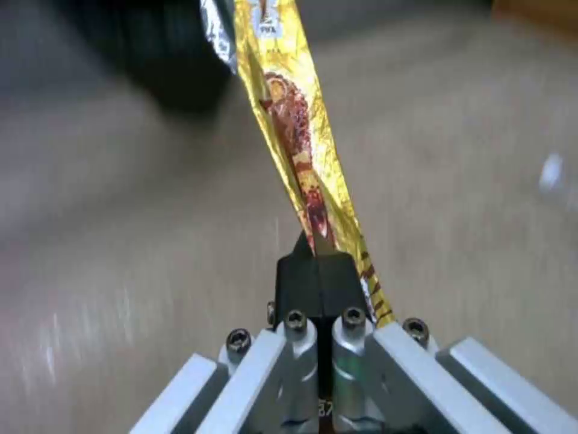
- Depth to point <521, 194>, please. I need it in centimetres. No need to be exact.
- Approximately 42cm
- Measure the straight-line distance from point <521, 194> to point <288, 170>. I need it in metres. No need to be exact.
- Approximately 0.44m
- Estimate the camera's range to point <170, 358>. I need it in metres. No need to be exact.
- Approximately 0.29m
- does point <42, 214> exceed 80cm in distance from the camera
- No
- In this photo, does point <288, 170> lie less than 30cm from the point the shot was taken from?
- Yes
